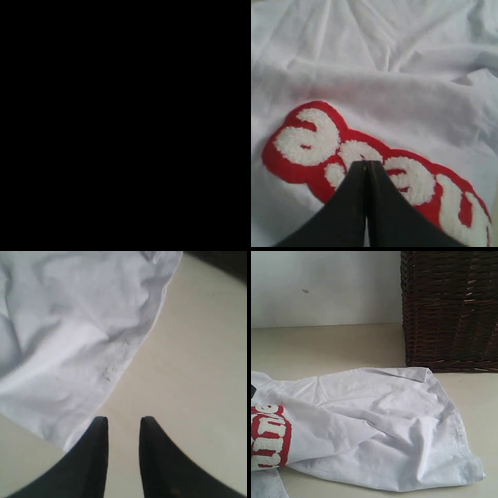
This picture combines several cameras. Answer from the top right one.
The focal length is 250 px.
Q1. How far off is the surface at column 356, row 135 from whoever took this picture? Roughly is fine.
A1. Estimated at 8 inches.

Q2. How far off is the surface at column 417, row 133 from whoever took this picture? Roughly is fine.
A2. Estimated at 10 inches.

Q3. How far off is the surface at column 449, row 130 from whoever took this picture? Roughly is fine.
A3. Estimated at 10 inches.

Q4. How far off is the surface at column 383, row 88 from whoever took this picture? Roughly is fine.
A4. Estimated at 9 inches.

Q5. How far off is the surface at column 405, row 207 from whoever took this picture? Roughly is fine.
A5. Estimated at 3 inches.

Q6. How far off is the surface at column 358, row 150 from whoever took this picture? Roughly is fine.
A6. Estimated at 8 inches.

